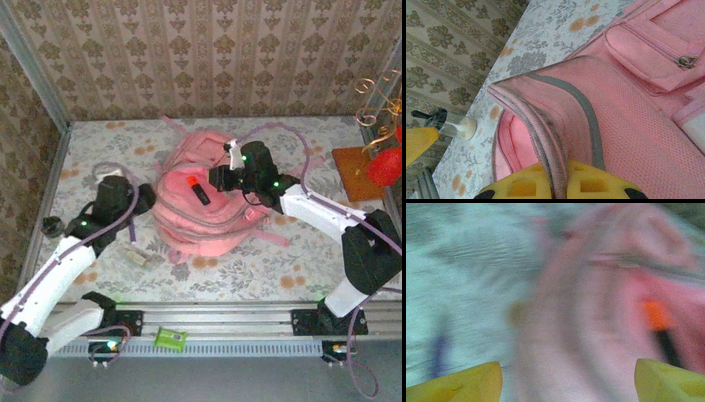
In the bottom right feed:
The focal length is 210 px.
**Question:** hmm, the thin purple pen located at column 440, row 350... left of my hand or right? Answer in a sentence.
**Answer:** In the photo, the thin purple pen located at column 440, row 350 is found to the left of the gripper.

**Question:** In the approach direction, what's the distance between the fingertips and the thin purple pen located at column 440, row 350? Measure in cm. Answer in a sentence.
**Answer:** In the pointing direction, the distance still to close between the jaws and the thin purple pen located at column 440, row 350 is 10.7 cm.

